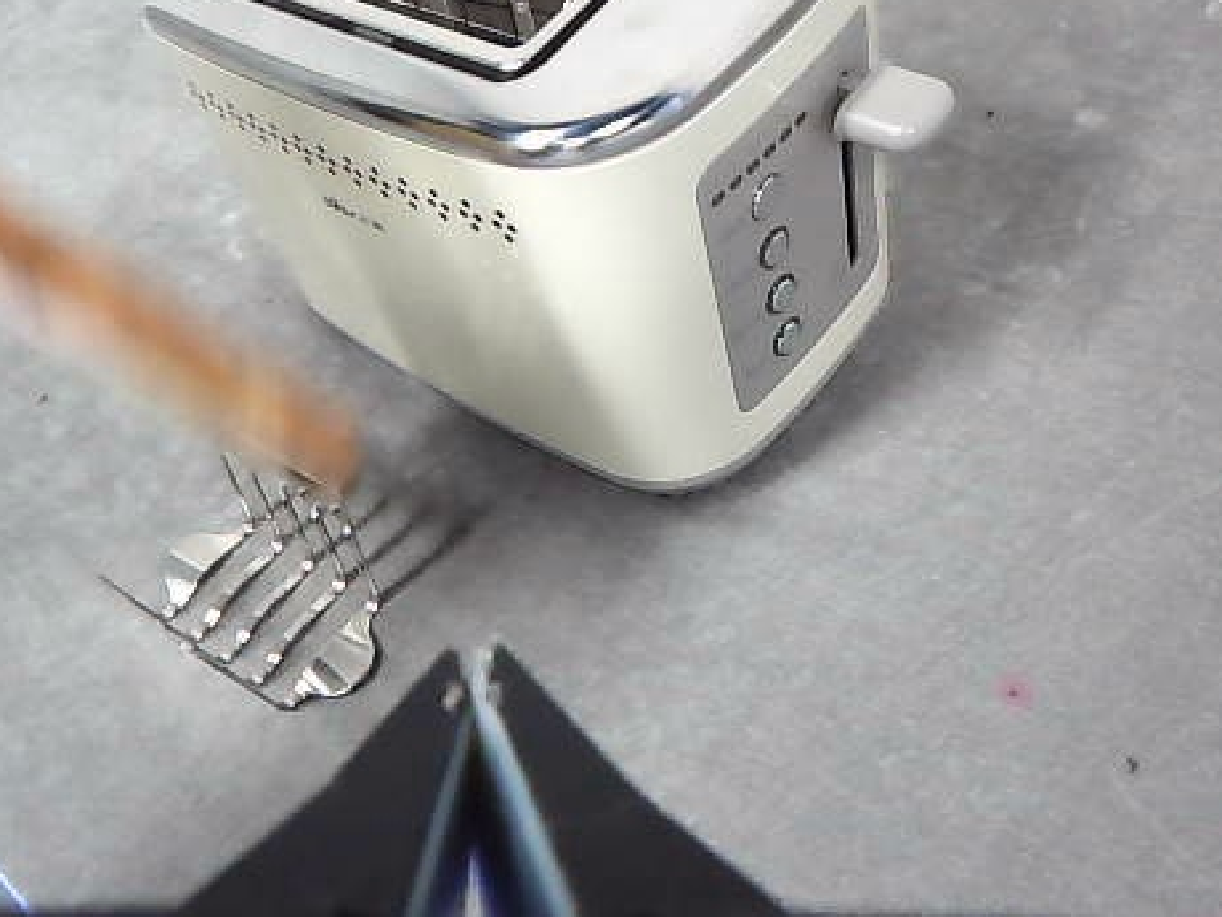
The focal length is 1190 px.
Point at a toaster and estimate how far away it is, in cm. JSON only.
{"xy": [537, 134], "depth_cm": 31.9}
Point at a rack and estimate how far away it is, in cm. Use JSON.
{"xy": [280, 586], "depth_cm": 48.0}
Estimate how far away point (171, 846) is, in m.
0.42
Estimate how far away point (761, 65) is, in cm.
32.5
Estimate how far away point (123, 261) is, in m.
0.64
